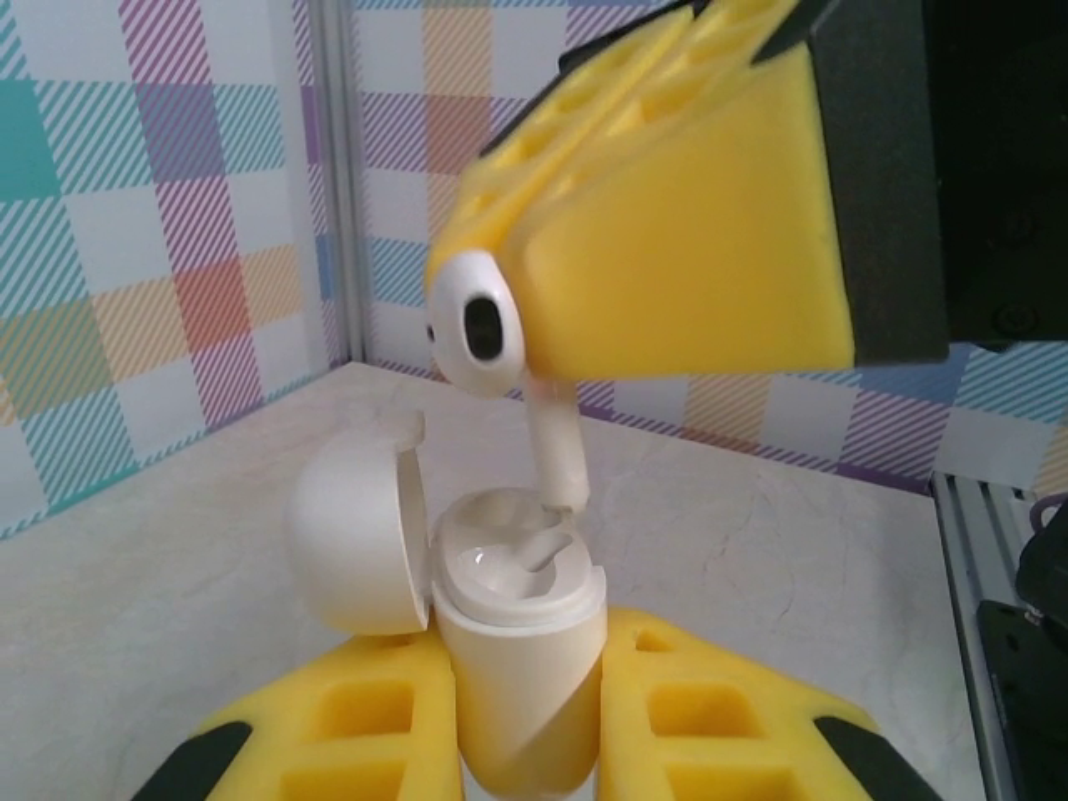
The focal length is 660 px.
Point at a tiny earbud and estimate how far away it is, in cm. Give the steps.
Pixel: (476, 329)
Edges: (452, 257), (495, 396)
Apparent size = √((495 − 452)² + (396 − 257)²) = 145 px
True size ≈ 1.6 cm
Depth = focal length × true size ÷ apparent size = 660 × 1.6 ÷ 145 = 7.3 cm
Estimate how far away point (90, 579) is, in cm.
49.3
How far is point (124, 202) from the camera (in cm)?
60.2
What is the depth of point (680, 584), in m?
0.510
